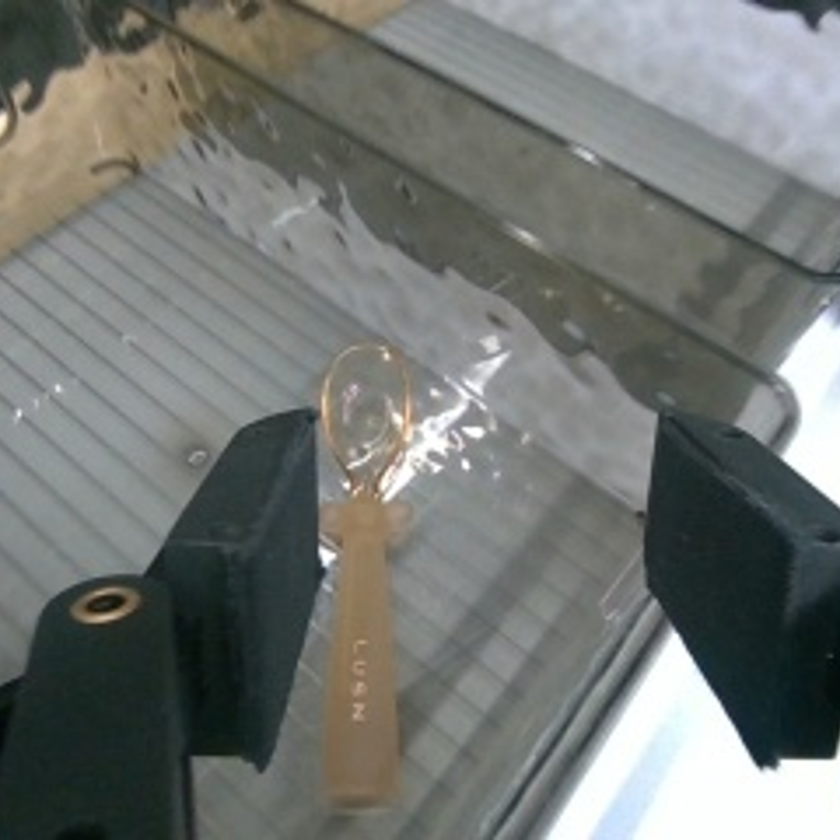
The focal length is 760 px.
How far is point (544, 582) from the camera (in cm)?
22.1
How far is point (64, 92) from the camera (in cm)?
26.8
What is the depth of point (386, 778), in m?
0.178
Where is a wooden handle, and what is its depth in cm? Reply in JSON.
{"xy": [362, 733], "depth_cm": 18.0}
